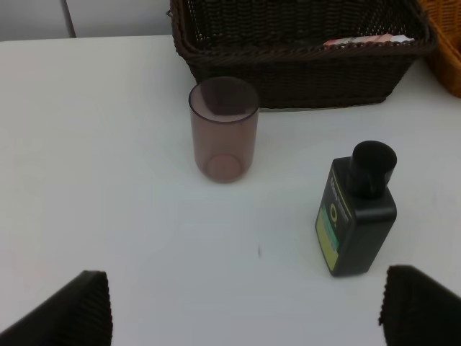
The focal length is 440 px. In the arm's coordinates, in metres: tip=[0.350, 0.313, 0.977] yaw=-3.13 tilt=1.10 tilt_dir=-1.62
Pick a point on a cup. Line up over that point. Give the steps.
Cup: pixel (224, 130)
Going straight down, the gripper lands: below the picture
Gap right in the picture ≈ 0.008 m
Gap up in the picture ≈ 0.236 m
Picture right, in the arm's axes = (cos(yaw), sin(yaw)) = (cos(-3.13), sin(-3.13)) = (-1.000, -0.012)
Picture up, in the arm's axes = (-sin(yaw), cos(yaw)) = (0.012, -1.000)
Move = gap right · picture right + gap up · picture up = 0.008 · (-1.000, -0.012) + 0.236 · (0.012, -1.000) = (-0.005, -0.236) m
New position = tip + move = (0.350, 0.313) + (-0.005, -0.236) = (0.345, 0.077) m
Distance to move = √((-0.005)² + (-0.236)²) = 0.236 m
Lined up before moving (within 0.02 m)? 0.236 ≥ 0.02, so no
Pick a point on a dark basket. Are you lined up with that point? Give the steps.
Dark basket: pixel (302, 80)
Going straight down, the gripper lands: below the picture
Gap right in the picture ≈ 0.100 m
Gap up in the picture ≈ 0.349 m
Picture right, in the arm's axes = (cos(yaw), sin(yaw)) = (cos(-3.13), sin(-3.13)) = (-1.000, -0.012)
Picture up, in the arm's axes = (-sin(yaw), cos(yaw)) = (0.012, -1.000)
Move = gap right · picture right + gap up · picture up = 0.100 · (-1.000, -0.012) + 0.349 · (0.012, -1.000) = (-0.096, -0.350) m
New position = tip + move = (0.350, 0.313) + (-0.096, -0.350) = (0.254, -0.037) m
Distance to move = √((-0.096)² + (-0.350)²) = 0.363 m
Lined up (within 0.02 m)? 0.363 ≥ 0.02, so no
